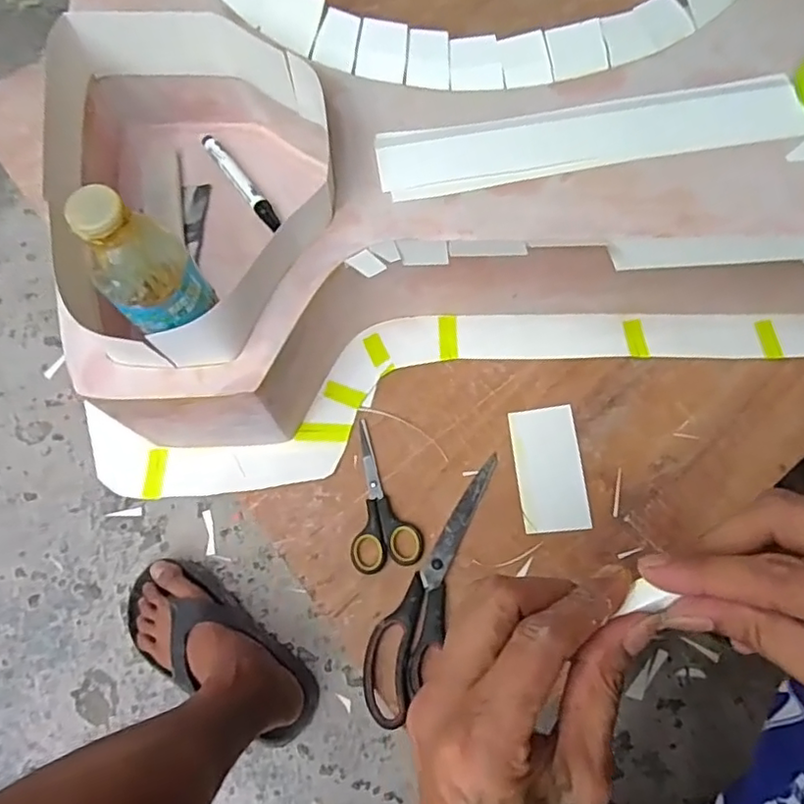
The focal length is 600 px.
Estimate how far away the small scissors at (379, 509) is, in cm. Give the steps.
Opposite edges: (365, 419), (356, 570)
Actual size across the line of sight ≈ 13.7 cm
Apparent size = √((365 - 356)² + (570 - 419)²) = 151 px
Distance from the camera = focal length × actual size / apparent size = 600 × 13.7 / 151 = 54.4 cm
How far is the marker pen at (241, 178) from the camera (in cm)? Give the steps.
Opposite edges: (205, 135), (278, 228)
Actual size across the line of sight ≈ 11.9 cm
Apparent size = √((278 - 205)² + (228 - 135)²) = 118 px
Distance from the camera = focal length × actual size / apparent size = 600 × 11.9 / 118 = 60.5 cm
